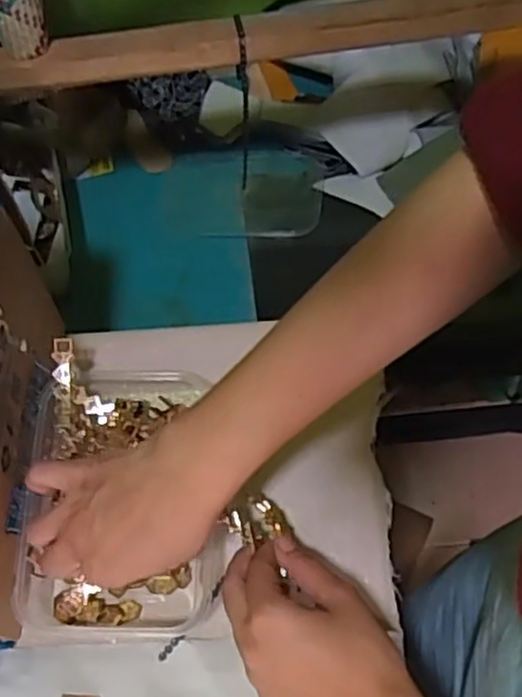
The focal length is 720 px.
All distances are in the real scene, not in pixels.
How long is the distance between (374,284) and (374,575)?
213mm

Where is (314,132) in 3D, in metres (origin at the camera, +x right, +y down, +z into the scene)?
(0.054, -0.231, 0.809)

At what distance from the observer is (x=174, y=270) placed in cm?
76.2

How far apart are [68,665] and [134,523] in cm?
13.1

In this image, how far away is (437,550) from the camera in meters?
1.196

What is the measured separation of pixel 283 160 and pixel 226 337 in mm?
345

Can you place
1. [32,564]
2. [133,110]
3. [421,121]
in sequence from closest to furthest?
1. [32,564]
2. [421,121]
3. [133,110]

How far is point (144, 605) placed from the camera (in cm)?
44.7

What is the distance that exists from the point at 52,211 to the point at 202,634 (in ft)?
1.541

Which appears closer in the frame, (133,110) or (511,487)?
(133,110)

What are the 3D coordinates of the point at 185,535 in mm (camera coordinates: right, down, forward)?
(-39, 97, 365)

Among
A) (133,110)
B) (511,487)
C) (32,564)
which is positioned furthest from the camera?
(511,487)

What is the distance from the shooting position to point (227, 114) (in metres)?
0.824

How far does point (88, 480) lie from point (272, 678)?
14.2 centimetres

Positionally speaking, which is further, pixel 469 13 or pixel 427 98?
pixel 427 98

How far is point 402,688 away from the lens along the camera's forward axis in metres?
0.350

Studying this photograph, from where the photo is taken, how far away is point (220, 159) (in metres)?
0.820

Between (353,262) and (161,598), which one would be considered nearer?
(353,262)

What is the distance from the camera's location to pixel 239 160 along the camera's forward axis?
0.816 m

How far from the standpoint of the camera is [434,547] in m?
1.199

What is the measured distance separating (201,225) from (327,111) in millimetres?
189

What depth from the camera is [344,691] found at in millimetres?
349

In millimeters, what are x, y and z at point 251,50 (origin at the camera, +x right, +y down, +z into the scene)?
(-9, -220, 557)
